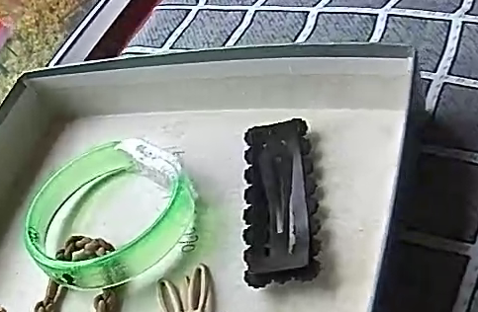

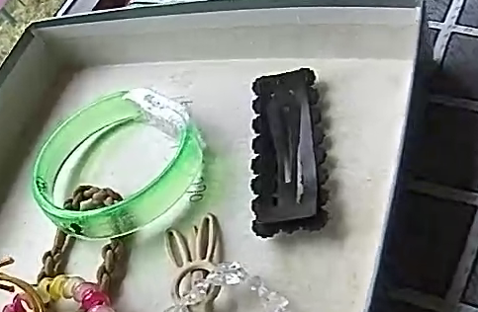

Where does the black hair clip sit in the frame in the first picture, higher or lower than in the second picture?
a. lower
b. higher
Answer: a
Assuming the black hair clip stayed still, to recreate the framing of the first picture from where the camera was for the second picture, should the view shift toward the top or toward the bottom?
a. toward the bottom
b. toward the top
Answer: b
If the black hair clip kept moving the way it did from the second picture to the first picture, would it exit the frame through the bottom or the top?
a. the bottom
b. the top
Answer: a
